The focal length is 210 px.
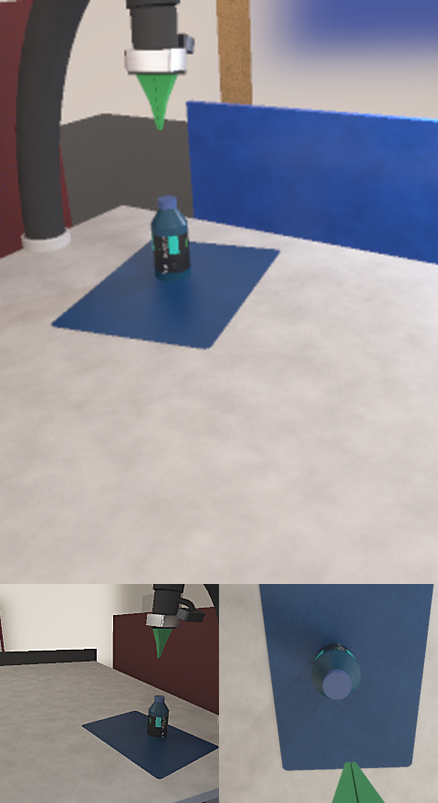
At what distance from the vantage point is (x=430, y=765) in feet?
1.366

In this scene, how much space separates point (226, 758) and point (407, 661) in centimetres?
37.6

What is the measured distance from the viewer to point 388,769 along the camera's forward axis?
1.379 feet

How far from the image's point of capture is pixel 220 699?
0.371 metres

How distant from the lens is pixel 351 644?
336mm

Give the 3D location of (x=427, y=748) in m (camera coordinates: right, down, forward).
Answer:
(0.189, 0.105, 0.403)

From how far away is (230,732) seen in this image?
39.3 centimetres

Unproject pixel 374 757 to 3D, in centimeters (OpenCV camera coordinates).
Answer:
(8.9, 12.3, 40.9)

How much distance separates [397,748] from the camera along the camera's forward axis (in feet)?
1.320

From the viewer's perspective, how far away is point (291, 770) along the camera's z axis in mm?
420

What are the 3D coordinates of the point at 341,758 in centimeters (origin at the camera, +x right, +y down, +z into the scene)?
(2.5, 12.6, 41.0)

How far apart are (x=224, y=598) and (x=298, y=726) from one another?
0.766ft

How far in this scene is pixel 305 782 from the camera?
0.431 m

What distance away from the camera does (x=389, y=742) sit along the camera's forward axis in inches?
15.65
